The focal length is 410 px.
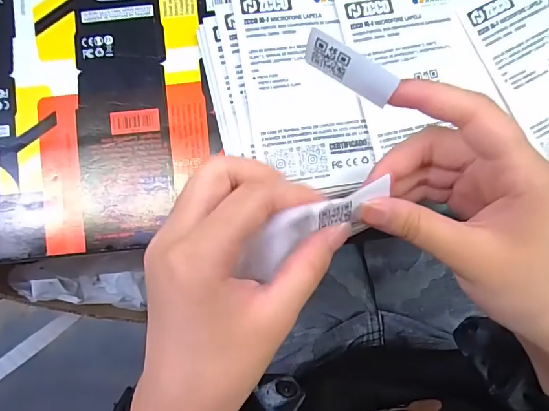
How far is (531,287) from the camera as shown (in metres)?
0.153

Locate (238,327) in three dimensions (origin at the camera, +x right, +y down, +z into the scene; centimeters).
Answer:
(-1.3, 4.6, 15.5)

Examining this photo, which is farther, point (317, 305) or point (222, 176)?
point (317, 305)

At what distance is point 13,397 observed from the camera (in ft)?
3.629

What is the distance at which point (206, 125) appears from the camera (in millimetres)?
258

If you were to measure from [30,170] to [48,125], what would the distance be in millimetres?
31

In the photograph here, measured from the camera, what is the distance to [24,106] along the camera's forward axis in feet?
0.865

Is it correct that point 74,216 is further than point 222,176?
Yes

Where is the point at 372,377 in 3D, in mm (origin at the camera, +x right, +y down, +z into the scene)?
(69, 120, 283)

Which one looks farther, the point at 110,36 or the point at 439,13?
the point at 110,36

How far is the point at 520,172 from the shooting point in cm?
15.0

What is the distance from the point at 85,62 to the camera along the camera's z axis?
0.265 meters

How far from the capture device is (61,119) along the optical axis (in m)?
0.263

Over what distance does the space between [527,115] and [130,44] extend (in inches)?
9.81

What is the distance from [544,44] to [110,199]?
0.281 meters

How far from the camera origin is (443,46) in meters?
0.239

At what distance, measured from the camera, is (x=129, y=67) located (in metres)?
0.264

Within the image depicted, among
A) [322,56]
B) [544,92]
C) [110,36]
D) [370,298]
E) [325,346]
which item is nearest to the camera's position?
[322,56]

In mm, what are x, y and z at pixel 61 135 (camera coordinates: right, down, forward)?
(-134, -44, 262)

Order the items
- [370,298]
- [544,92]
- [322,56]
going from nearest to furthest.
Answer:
[322,56]
[544,92]
[370,298]

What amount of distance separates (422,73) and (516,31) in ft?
0.215

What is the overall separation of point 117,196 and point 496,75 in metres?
0.242

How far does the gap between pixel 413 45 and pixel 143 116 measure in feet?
0.557
